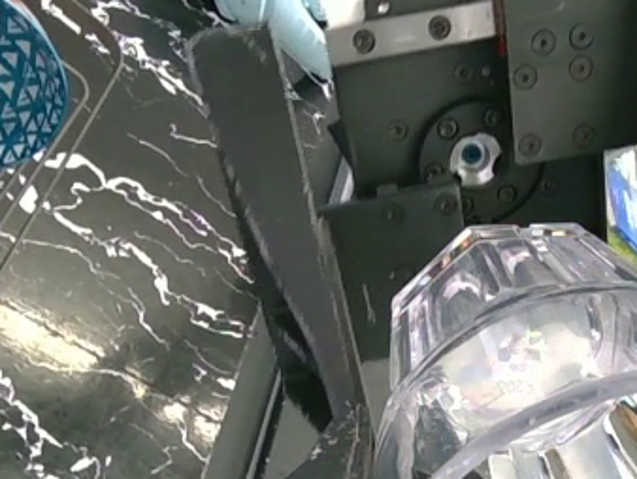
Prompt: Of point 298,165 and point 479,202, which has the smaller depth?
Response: Closer: point 298,165

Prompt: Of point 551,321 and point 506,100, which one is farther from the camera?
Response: It would be point 506,100.

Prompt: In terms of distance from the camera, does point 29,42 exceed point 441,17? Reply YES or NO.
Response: YES

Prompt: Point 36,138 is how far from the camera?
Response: It's 0.454 meters away.

